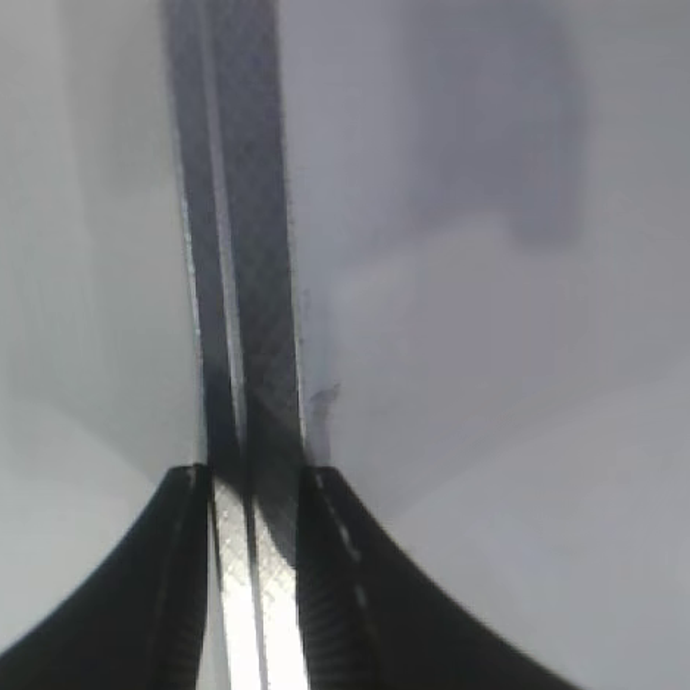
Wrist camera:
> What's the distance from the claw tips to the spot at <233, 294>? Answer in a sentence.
Measured at the fingertips, my distance to the spot at <233, 294> is 3.8 cm.
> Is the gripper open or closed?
The gripper's two fingers are slightly apart, with a long metallic strip visible between their tips.
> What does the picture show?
Two dark gripper fingers reach up from the bottom edge around a long grey metallic strip, against a pale, shadowed surface.
